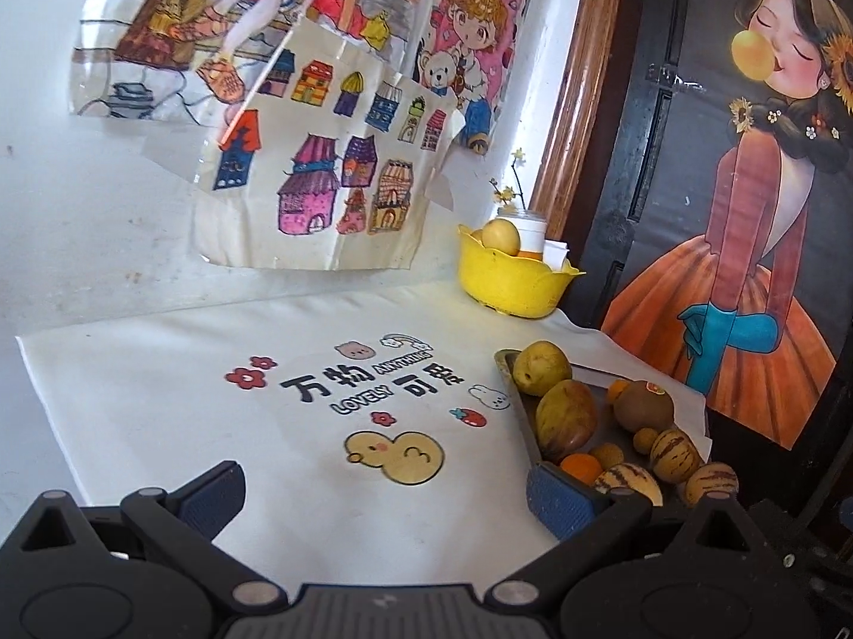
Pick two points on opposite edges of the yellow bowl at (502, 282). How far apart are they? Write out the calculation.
Physical span ≈ 16.6 cm
Edge pixels: (459, 261), (561, 296)
Apparent span = √((561 − 459)² + (296 − 261)²) = 108 px
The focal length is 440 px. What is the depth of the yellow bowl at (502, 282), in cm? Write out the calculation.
Distance from the camera = focal length × physical span / apparent span = 440 × 16.6 / 108 = 67.6 cm
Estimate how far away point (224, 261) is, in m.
0.376
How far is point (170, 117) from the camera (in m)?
0.294
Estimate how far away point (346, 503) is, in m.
0.231
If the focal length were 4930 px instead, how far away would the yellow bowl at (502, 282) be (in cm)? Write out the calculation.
Distance from the camera = focal length × physical span / apparent span = 4930 × 16.6 / 108 = 757.8 cm
